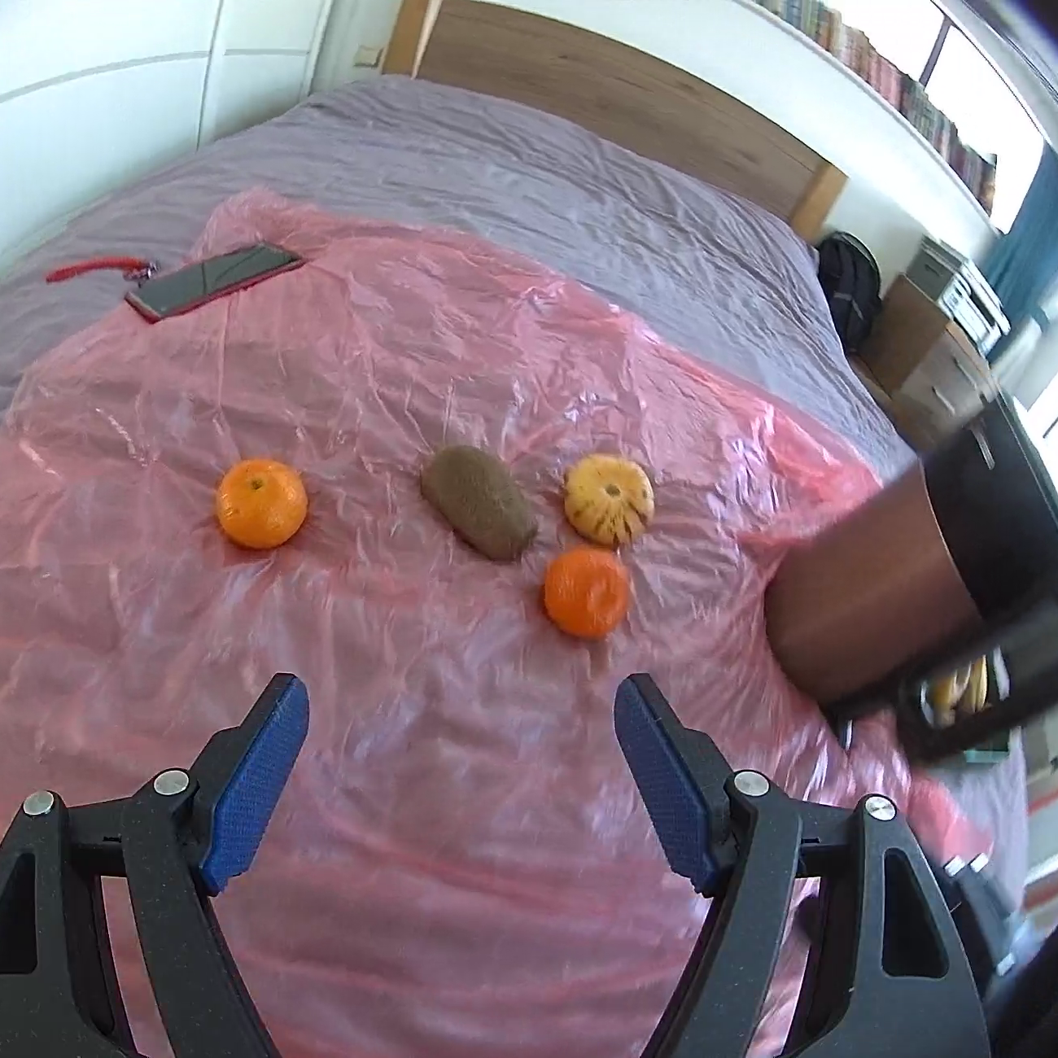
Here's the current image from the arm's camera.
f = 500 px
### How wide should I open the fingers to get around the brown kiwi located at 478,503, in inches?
1.7 inches

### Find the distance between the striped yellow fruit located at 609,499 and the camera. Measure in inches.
It's roughly 10.8 inches from the lens.

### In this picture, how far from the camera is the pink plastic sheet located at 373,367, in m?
I'd estimate 0.298 metres.

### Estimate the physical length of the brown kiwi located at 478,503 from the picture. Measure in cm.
Somewhere around 7.0 centimetres.

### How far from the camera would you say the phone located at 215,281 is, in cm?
I'd say 35.3 centimetres.

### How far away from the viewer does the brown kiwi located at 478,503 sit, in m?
Estimated at 0.255 metres.

